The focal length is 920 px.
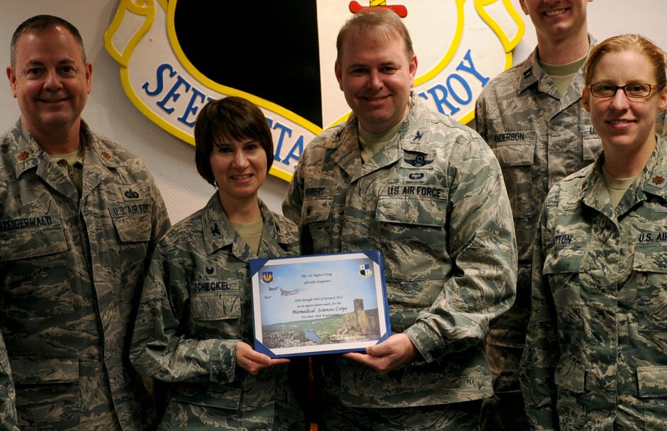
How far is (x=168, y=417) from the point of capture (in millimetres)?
2447

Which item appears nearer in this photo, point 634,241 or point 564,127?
point 634,241

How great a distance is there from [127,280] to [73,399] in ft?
1.16

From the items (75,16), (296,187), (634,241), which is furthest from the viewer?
(75,16)

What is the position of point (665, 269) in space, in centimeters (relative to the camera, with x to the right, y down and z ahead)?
(80, 13, 218)

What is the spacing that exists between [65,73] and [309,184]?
29.0 inches

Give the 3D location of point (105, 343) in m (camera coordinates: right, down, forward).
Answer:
(-0.62, 0.35, 2.51)

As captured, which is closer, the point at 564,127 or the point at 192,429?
the point at 192,429

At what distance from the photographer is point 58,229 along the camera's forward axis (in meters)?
2.50

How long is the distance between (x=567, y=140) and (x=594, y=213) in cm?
54

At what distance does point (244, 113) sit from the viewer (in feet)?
8.02

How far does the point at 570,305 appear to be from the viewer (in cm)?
231

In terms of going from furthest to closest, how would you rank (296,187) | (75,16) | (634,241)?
(75,16)
(296,187)
(634,241)

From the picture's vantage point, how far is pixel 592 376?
7.43 feet

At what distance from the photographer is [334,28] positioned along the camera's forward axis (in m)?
3.58

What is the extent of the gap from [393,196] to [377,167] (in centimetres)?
10

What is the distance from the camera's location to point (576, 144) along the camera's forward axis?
9.16 feet

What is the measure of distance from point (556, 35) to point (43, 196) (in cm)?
160

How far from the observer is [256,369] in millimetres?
2336

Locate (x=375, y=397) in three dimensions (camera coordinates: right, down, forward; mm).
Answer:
(112, 481, 2417)

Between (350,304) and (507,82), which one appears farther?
(507,82)

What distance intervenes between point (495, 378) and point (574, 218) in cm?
65

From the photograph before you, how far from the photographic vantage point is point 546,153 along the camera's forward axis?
284 centimetres
